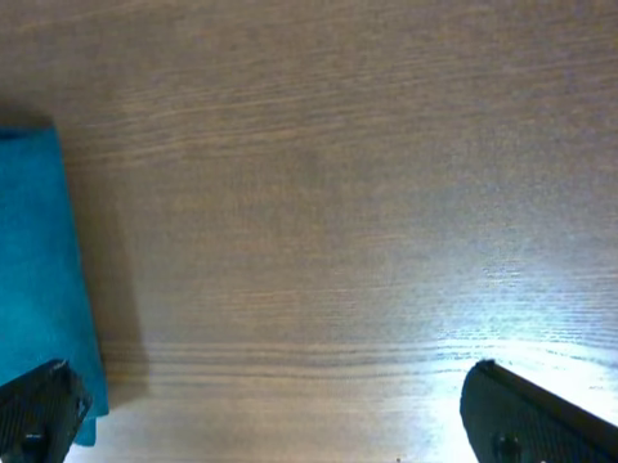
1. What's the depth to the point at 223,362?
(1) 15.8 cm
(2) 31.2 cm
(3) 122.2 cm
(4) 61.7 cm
2
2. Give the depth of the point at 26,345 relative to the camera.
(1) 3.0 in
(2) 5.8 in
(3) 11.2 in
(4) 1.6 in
3
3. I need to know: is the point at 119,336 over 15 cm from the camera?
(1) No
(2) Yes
2
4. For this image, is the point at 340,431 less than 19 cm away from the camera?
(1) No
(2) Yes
1
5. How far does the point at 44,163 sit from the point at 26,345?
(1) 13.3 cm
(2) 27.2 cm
1
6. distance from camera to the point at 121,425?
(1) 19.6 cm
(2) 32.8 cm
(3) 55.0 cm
2
